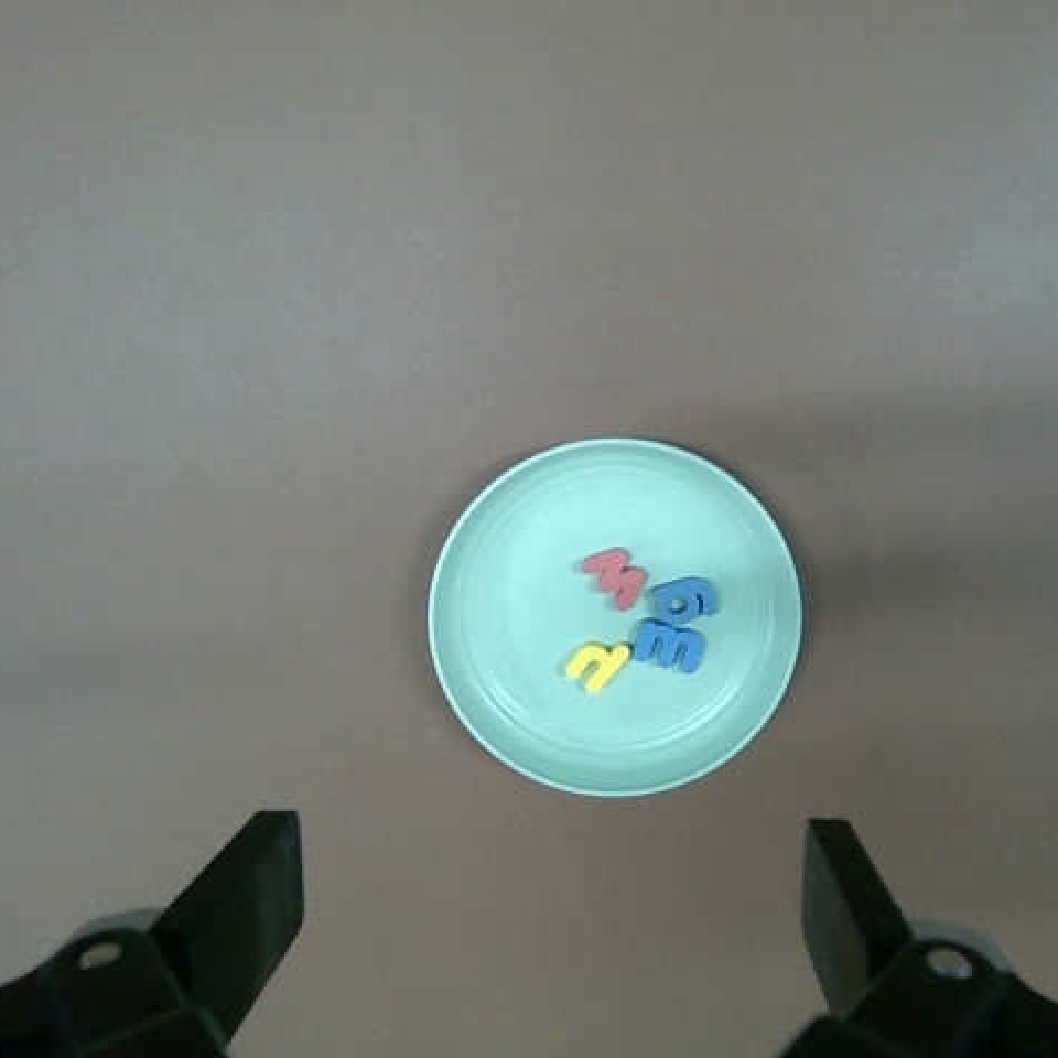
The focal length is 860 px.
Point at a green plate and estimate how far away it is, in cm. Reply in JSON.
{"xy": [516, 607], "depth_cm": 47.7}
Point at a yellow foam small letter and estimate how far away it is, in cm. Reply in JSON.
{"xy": [589, 655], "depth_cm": 47.9}
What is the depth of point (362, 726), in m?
0.494
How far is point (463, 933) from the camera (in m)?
0.523
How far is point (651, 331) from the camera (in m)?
0.454
